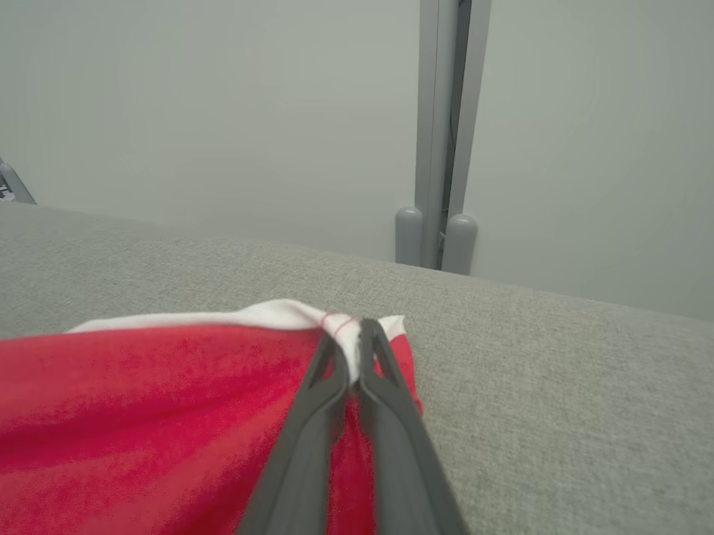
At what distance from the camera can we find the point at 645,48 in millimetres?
333

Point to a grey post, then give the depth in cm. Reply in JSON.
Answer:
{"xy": [440, 148], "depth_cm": 45.9}

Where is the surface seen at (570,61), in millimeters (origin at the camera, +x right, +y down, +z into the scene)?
(202, -195, 360)

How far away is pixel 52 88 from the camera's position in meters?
0.642

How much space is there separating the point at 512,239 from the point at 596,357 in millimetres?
357

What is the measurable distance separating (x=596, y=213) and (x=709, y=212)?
0.102 m

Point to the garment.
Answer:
(95, 415)

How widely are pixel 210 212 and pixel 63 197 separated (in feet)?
1.443

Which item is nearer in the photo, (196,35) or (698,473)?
(698,473)

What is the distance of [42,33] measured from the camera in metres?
0.581

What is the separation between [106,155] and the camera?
0.688 m

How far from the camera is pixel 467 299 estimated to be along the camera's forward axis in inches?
7.22

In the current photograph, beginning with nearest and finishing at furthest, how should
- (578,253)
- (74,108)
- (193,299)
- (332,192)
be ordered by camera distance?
(193,299), (578,253), (332,192), (74,108)

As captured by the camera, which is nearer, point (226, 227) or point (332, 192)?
point (332, 192)

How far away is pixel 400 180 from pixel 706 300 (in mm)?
392

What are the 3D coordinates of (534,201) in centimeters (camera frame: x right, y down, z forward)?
(21.0, -7.8, 44.6)

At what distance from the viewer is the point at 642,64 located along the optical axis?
1.114 feet

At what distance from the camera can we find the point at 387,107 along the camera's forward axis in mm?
452

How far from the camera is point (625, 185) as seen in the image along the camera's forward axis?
1.305ft
